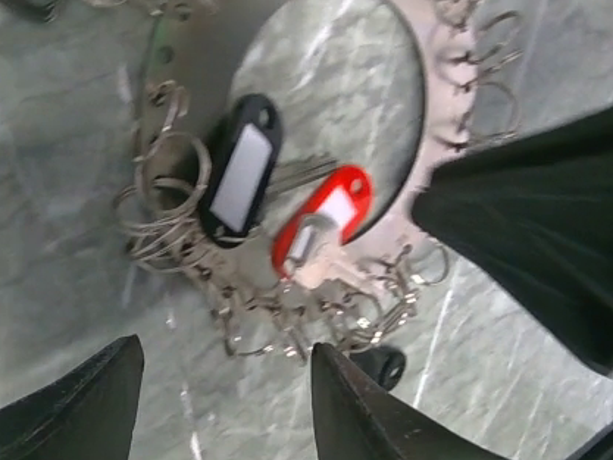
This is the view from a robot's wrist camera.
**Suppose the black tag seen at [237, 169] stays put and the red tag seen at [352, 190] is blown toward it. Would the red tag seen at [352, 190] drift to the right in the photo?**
No.

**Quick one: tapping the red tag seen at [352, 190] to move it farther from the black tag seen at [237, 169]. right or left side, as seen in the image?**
Left.

